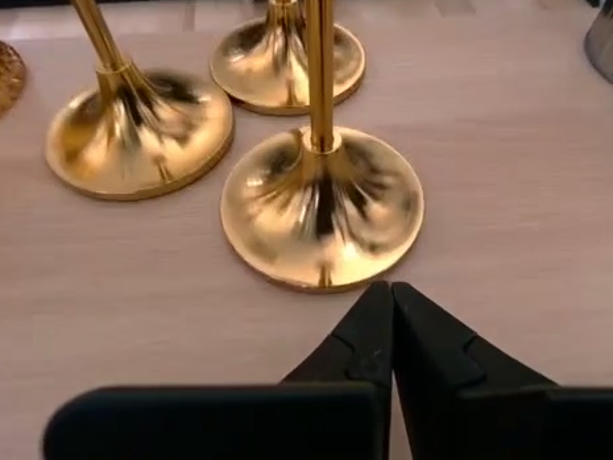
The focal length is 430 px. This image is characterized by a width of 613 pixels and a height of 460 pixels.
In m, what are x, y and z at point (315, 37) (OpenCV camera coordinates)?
(0.002, -0.046, 0.103)

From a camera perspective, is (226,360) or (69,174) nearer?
(226,360)

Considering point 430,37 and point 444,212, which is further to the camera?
point 430,37

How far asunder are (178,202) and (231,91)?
0.179ft

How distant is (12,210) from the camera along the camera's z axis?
0.15 m

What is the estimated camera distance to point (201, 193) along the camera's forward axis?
6.03 inches

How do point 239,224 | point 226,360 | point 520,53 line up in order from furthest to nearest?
1. point 520,53
2. point 239,224
3. point 226,360

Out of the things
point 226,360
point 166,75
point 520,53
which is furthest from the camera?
point 520,53

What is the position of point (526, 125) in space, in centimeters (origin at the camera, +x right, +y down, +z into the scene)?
(9.1, -4.3, 16.8)

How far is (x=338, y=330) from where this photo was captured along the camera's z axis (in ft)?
0.26

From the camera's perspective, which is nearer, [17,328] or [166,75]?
[17,328]

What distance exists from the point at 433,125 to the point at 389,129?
1.8cm

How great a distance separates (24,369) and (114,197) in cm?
5.7

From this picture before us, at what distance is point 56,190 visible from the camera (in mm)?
156

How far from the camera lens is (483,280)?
129 mm

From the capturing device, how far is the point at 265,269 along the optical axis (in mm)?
131

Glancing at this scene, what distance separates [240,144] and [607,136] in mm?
149

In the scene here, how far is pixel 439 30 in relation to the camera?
209 millimetres

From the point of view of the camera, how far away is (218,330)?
0.407ft

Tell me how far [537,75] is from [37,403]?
0.22m

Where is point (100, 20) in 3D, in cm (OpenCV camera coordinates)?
(-6.1, -6.2, 13.3)

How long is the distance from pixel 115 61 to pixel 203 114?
33 mm

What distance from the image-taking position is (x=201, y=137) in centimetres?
15.9
